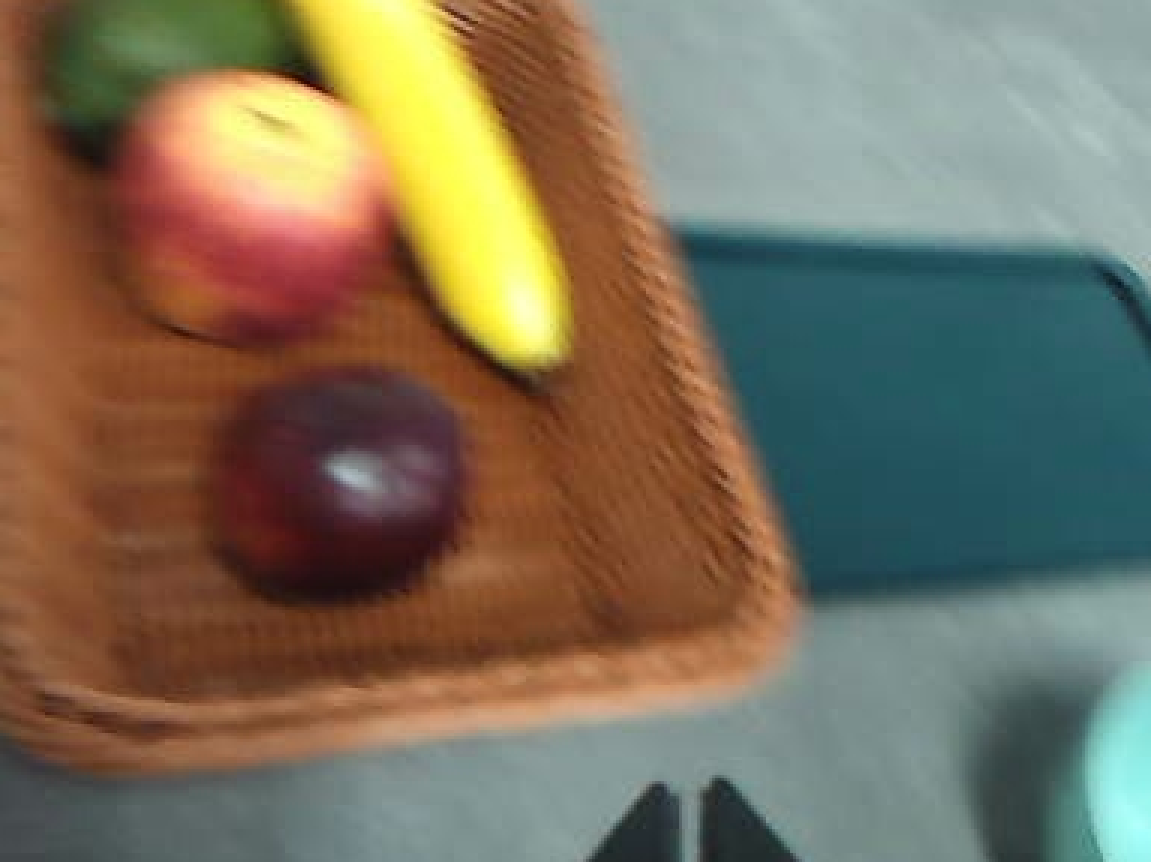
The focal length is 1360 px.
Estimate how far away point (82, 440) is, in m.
0.356
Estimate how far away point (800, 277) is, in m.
0.532
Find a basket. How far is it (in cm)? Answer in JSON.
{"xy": [638, 581], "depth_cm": 39.0}
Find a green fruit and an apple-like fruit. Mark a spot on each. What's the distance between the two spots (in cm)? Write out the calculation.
Green fruit: pixel (157, 37), depth ≈ 38.8 cm
Apple-like fruit: pixel (247, 202), depth ≈ 35.3 cm
Difference across the image ≈ 6.5 cm
Depth difference = 38.8 - 35.3 = 3.5 cm
Distance = sqrt(difference across the image^2 + depth difference^2) = sqrt(6.5^2 + 3.5^2) = 7.4 cm
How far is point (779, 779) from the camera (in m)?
0.404
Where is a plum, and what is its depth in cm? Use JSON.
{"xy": [341, 482], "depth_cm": 32.1}
